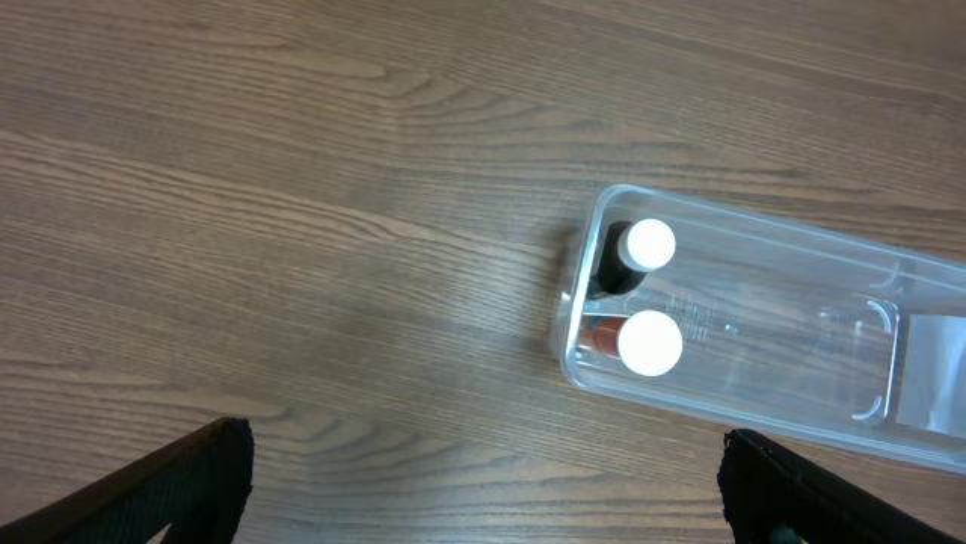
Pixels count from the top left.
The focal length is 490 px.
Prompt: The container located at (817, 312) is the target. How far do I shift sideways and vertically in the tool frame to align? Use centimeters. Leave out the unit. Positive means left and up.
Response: (-28.3, -13.9)

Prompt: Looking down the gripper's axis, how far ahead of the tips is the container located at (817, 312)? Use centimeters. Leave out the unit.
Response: 28.7

